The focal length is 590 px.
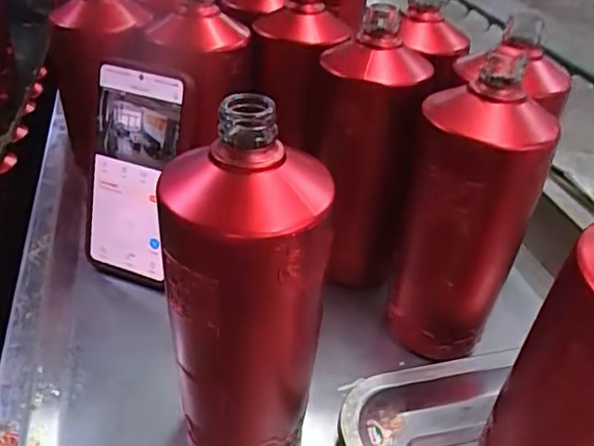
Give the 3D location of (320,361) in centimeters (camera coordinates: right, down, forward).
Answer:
(2.0, 11.8, 50.8)

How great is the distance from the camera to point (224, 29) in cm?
45.4

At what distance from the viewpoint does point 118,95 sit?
17.34 inches

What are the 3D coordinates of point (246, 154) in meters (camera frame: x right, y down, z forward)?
(-0.022, -0.029, 0.254)

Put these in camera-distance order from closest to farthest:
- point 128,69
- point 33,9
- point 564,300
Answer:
point 564,300, point 128,69, point 33,9

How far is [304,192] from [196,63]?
23.9 cm

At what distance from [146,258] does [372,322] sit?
7.49 inches

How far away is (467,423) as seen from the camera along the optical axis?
38.4cm

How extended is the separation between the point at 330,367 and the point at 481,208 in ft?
0.713

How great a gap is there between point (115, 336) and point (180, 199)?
0.690ft

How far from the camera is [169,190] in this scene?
26.6 centimetres

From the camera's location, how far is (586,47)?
1.044 m

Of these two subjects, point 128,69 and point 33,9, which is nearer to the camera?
point 128,69

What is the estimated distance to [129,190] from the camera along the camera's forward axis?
1.508 ft

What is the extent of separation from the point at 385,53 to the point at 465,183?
0.409ft

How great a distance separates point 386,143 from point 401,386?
6.69 inches

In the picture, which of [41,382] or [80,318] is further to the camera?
[80,318]

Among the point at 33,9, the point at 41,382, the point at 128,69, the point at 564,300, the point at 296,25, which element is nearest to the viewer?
the point at 564,300

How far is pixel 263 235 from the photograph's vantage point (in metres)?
0.246

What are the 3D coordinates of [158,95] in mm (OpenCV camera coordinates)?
(-101, -93, 431)

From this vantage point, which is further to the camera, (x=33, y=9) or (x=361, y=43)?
(x=33, y=9)

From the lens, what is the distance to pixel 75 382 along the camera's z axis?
39.4 centimetres

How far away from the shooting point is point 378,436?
372mm
